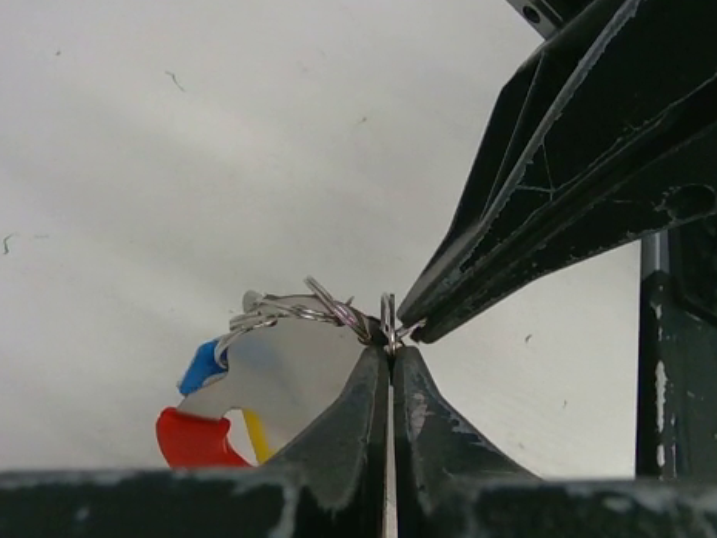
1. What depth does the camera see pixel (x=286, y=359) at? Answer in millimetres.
Its depth is about 157 millimetres.
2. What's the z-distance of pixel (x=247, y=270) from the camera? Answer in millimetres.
Roughly 284 millimetres.
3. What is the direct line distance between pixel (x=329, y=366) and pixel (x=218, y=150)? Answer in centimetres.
Somewhere around 20.0 centimetres.
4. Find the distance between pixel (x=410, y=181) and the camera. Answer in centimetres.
Looks like 35.7 centimetres.
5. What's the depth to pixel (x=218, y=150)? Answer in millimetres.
About 322 millimetres from the camera.
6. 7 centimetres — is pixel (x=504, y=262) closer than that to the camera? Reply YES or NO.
NO.
